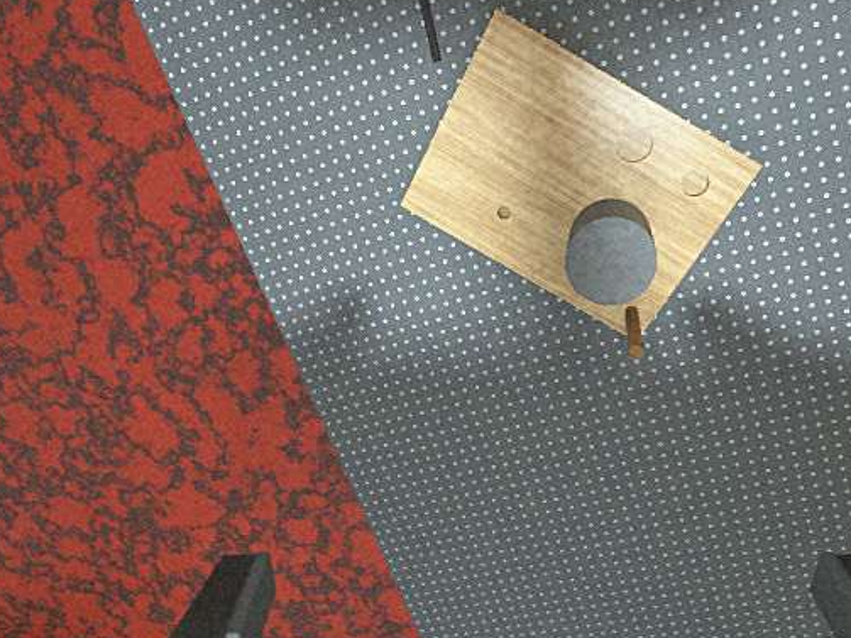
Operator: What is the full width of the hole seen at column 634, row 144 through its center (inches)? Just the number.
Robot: 0.8
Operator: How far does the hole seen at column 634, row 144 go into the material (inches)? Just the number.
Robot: 0.3
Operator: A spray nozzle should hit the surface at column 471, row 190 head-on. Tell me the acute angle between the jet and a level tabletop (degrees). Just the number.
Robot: 90
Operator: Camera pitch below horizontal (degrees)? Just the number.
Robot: 66
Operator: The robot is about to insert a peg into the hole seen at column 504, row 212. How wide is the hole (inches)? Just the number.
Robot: 0.3
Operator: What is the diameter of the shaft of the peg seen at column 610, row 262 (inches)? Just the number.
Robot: 2.0
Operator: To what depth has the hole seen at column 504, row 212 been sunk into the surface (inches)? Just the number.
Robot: 0.3
